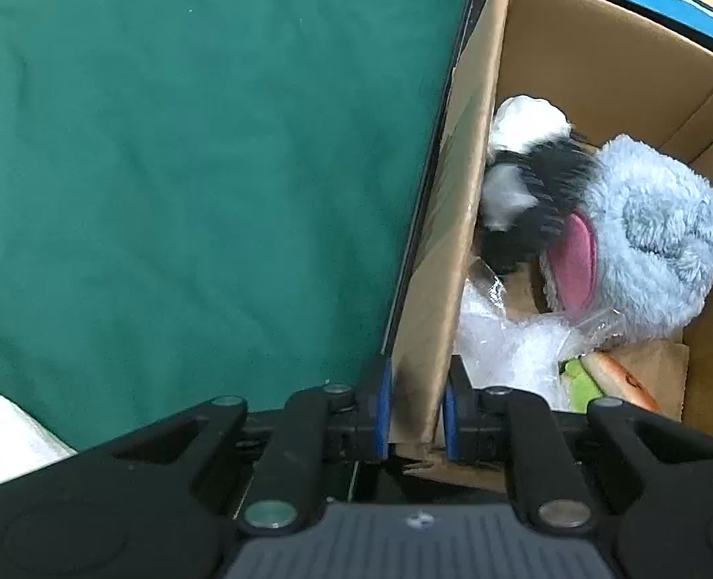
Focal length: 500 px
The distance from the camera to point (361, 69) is 274 mm.
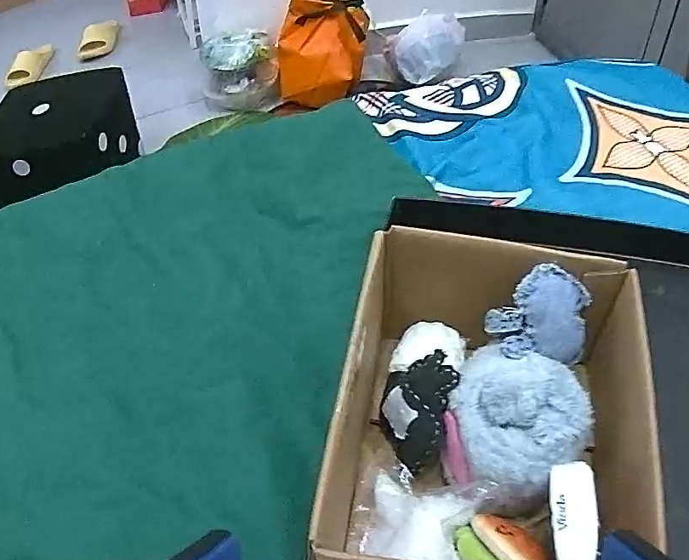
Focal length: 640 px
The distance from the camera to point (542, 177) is 551 mm.
